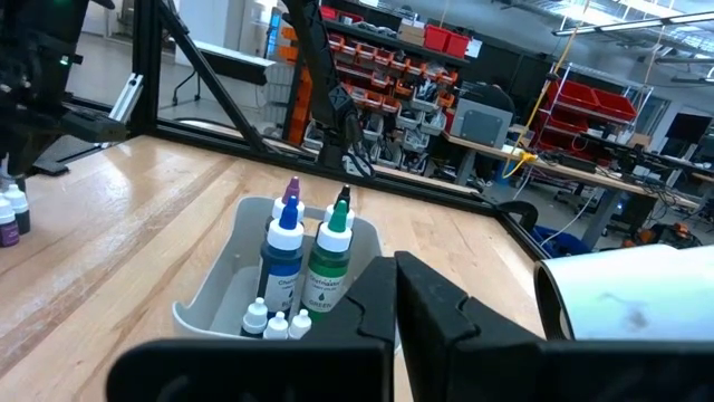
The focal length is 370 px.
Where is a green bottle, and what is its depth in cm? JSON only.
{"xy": [328, 261], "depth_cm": 29.5}
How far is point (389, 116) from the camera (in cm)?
228.8
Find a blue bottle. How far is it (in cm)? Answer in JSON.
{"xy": [281, 249], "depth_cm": 28.0}
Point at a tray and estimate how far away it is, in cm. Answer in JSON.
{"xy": [209, 318], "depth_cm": 29.1}
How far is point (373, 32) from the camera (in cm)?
213.5
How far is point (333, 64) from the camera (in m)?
0.62
